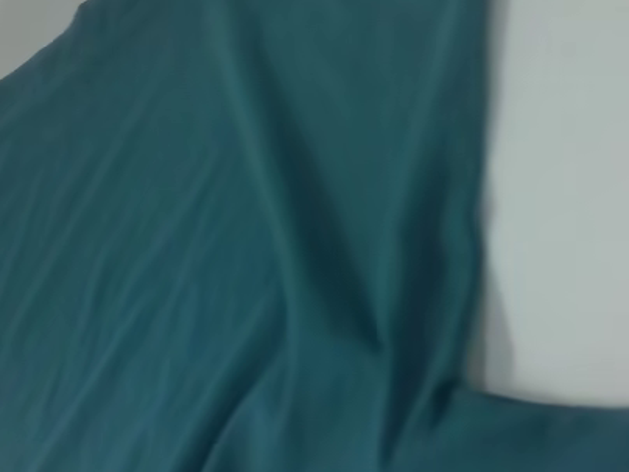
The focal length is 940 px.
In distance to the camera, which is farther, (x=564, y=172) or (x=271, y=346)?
(x=271, y=346)

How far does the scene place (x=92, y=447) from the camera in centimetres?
41.5

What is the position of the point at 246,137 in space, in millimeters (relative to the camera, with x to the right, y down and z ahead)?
(-33, -48, 457)

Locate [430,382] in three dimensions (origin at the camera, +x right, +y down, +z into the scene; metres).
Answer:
(0.036, 0.046, 0.299)

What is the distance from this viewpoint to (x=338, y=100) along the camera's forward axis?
16.70 inches

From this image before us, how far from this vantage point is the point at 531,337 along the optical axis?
29.0 centimetres

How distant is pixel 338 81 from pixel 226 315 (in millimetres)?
120

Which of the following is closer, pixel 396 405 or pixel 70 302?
pixel 396 405

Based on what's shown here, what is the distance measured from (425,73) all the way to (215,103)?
0.152m

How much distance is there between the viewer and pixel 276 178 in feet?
1.372

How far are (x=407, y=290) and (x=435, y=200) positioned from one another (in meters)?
0.038

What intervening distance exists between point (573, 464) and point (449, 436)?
42 millimetres

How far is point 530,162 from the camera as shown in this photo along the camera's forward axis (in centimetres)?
32.8

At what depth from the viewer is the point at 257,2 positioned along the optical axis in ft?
1.736

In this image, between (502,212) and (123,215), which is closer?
(502,212)

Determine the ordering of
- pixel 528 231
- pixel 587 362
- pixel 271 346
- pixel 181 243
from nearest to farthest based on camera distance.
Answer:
pixel 587 362, pixel 528 231, pixel 271 346, pixel 181 243

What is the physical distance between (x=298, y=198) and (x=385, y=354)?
10.5 centimetres

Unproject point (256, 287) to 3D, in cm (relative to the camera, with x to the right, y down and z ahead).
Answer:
(-2.4, 2.1, 39.2)

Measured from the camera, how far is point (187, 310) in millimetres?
420

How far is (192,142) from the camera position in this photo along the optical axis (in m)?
0.503

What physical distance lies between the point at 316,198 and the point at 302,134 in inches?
1.82

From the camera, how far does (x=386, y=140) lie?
1.261 feet

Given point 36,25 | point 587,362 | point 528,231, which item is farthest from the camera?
point 36,25
